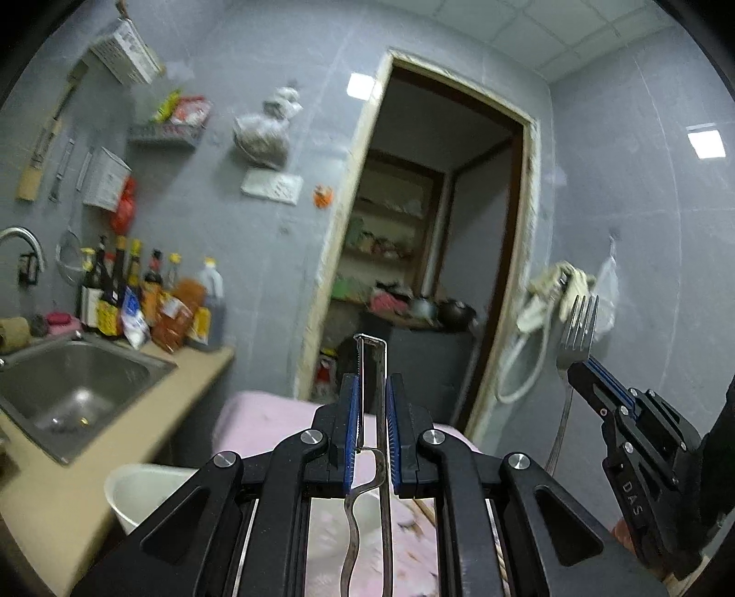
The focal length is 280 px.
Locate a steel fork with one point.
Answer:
(579, 321)

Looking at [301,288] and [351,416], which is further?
[301,288]

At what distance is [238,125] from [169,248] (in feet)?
1.394

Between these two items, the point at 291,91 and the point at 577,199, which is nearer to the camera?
the point at 291,91

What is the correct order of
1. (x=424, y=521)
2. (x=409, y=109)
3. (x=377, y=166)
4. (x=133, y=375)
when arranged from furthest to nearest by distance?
(x=377, y=166)
(x=409, y=109)
(x=133, y=375)
(x=424, y=521)

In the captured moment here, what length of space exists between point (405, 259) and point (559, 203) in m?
1.411

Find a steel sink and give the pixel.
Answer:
(77,381)

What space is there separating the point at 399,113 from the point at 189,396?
80.67 inches

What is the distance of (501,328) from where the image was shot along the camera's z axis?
1028 mm

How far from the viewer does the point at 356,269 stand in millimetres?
2204

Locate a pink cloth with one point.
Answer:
(266,422)

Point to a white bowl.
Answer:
(137, 492)

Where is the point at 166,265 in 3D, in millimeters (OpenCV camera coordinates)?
(-628, -137, 701)

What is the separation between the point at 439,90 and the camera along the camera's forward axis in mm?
931

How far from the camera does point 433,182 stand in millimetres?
2139

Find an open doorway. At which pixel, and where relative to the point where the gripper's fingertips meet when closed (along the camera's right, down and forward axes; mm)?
(437, 229), offset (536, -672, 1992)

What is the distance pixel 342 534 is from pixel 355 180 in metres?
0.882

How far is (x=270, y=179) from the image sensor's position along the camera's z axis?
2.437 feet

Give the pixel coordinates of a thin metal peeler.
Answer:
(373, 356)

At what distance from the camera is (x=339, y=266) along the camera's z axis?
217.6 cm

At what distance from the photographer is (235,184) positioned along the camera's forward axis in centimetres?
72.6

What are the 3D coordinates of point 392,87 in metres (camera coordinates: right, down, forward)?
(0.143, -1.390, 1.358)

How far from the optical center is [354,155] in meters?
0.803
